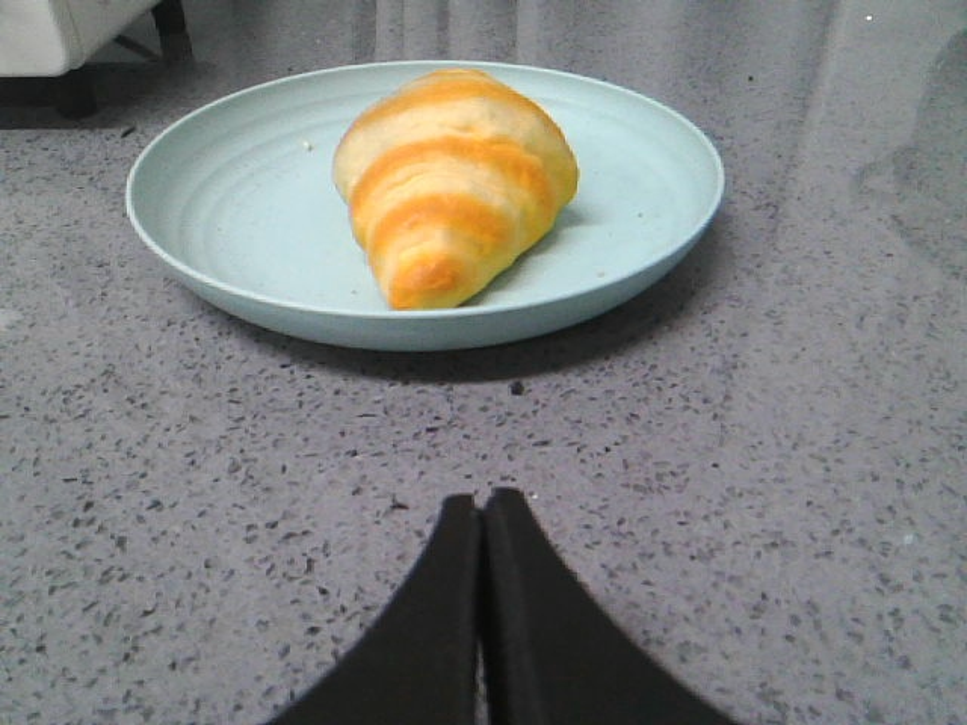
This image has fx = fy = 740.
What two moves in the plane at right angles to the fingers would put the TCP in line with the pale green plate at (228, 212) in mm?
left by 95 mm and up by 20 mm
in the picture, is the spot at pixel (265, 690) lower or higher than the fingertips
lower
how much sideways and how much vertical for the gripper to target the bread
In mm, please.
left by 9 mm and up by 39 mm
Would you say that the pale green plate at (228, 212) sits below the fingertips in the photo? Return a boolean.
false
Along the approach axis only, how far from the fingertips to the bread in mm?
~132 mm
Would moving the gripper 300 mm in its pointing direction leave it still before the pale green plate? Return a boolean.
false
